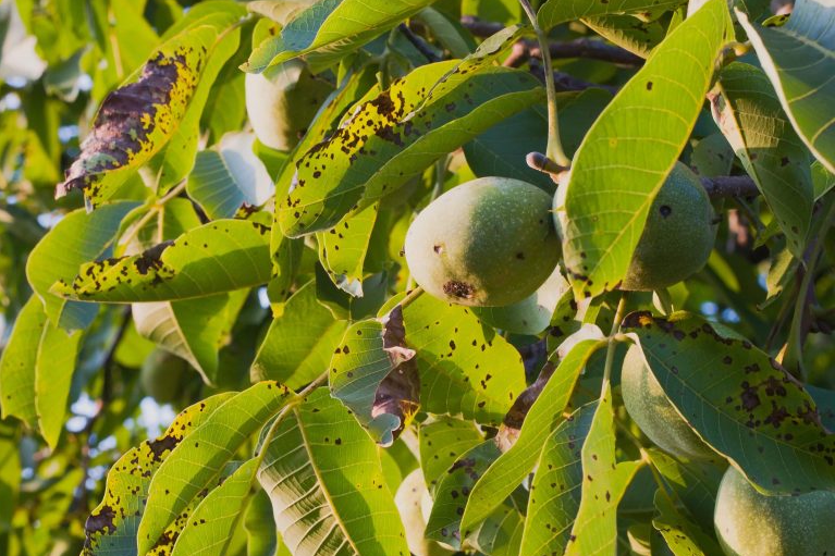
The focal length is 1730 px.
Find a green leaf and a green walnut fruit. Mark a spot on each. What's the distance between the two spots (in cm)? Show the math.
Green leaf: at (637, 150), depth ~ 50.6 cm
Green walnut fruit: at (483, 243), depth ~ 57.2 cm
Difference in the image plane ~ 4.4 cm
Depth difference = 57.2 - 50.6 = 6.6 cm
Distance = sqrt(difference in the image plane**2 + depth difference**2) = sqrt(4.4**2 + 6.6**2) = 7.9 cm
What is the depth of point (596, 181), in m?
0.506
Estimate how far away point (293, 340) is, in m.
0.741
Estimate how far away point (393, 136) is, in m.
0.614
